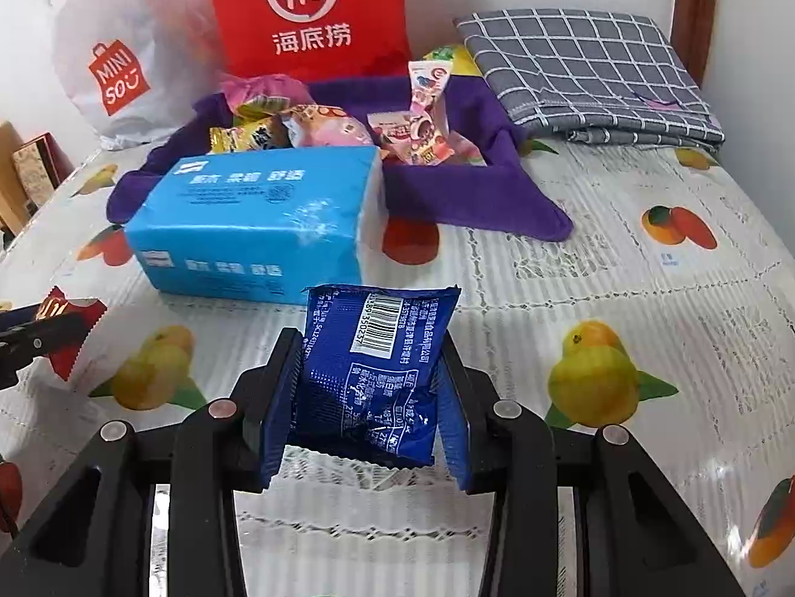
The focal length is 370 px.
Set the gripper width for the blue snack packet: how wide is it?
For the blue snack packet, the width is 3.9 centimetres.
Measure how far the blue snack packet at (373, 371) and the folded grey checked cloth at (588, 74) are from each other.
Between the blue snack packet and the folded grey checked cloth, the distance is 44.4 centimetres.
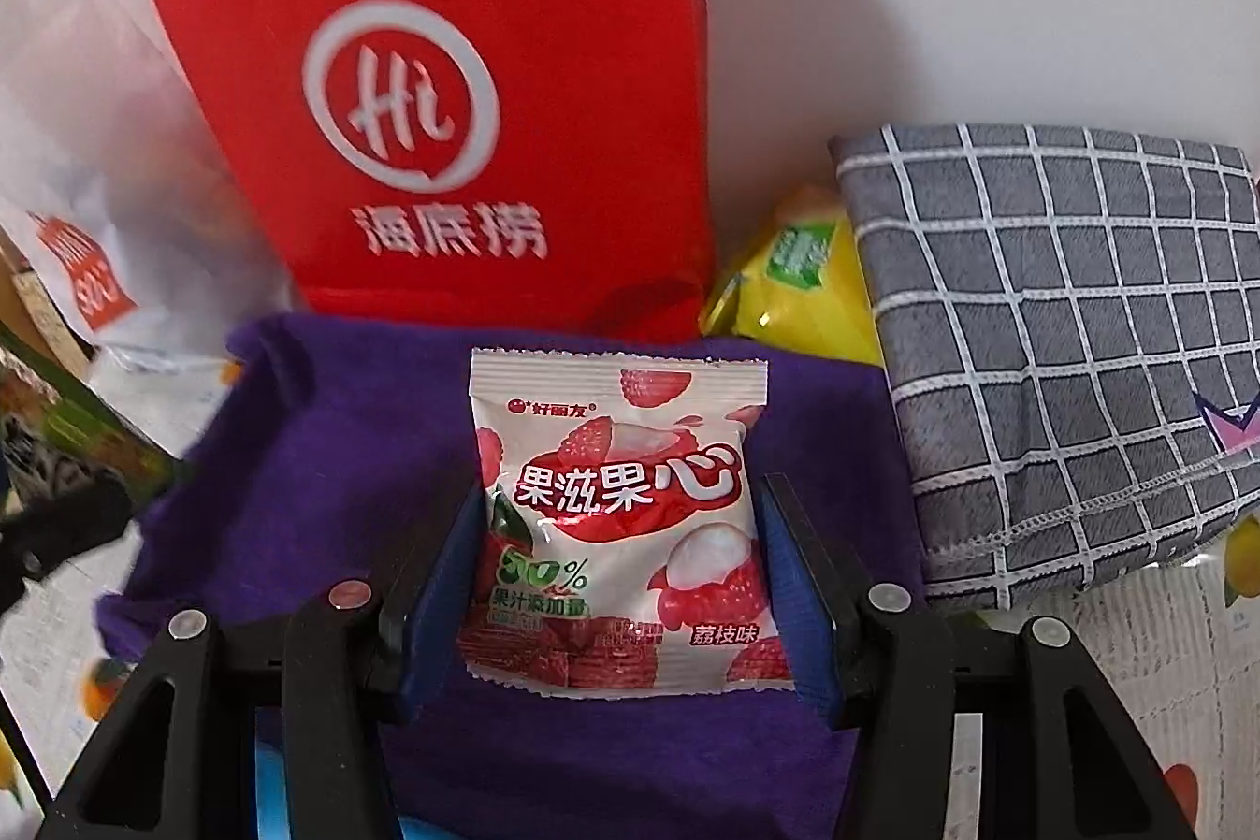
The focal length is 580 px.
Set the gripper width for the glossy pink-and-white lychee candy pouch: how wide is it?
For the glossy pink-and-white lychee candy pouch, the width is 5.1 centimetres.
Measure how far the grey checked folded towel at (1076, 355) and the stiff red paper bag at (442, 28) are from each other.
Between the grey checked folded towel and the stiff red paper bag, the distance is 30.4 centimetres.
